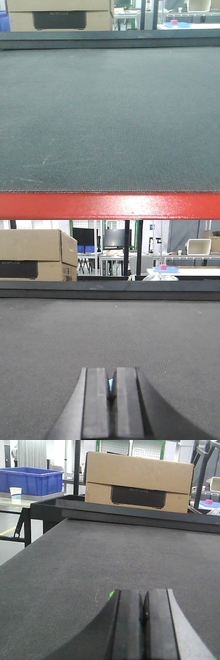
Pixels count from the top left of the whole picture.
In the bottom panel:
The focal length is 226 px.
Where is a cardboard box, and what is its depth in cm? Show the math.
Location: (138, 481)
Endpoints: (85, 476), (189, 489)
Apparent span = √((189 - 85)² + (489 - 476)²) = 105 px
Actual span ≈ 44.3 cm
Depth = focal length · actual span / apparent span = 226 · 44.3 / 105 = 95.4 cm
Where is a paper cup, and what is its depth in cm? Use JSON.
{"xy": [16, 492], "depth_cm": 131.5}
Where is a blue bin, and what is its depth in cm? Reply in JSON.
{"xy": [29, 480], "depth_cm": 136.9}
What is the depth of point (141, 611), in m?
0.09
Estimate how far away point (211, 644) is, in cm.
32.6
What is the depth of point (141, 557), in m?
0.62
